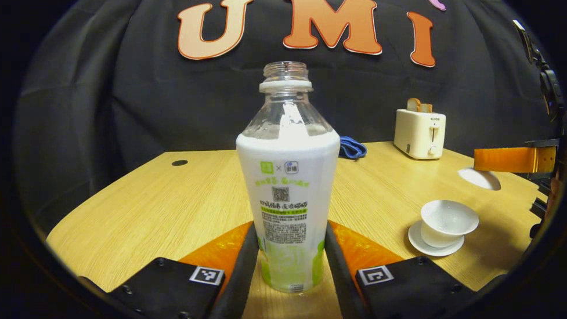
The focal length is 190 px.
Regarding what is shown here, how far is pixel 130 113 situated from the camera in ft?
1.68

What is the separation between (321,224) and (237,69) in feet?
1.84

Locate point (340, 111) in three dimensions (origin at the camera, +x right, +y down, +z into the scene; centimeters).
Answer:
(20.2, -19.0, 60.6)

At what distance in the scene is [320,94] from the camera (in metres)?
0.57

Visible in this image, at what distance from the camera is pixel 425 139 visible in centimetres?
43.2

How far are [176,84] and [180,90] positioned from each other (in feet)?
0.10

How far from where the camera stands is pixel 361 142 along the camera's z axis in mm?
659

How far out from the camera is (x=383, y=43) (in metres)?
0.47

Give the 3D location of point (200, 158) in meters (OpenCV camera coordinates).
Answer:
(-0.264, -0.001, 0.549)

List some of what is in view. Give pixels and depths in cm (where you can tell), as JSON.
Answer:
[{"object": "white teacup", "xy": [447, 216]}, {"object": "wooden table", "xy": [162, 209], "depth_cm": 26.7}, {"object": "uncapped water bottle", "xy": [289, 163]}, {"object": "white lid", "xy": [480, 178]}]

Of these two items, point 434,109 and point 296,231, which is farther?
point 434,109

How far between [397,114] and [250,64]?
555mm

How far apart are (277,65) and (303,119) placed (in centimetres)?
3.6

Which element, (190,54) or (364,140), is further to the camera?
(364,140)

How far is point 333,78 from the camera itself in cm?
54.3

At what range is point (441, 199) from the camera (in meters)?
0.25

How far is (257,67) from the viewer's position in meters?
0.51

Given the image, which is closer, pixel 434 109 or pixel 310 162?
pixel 310 162
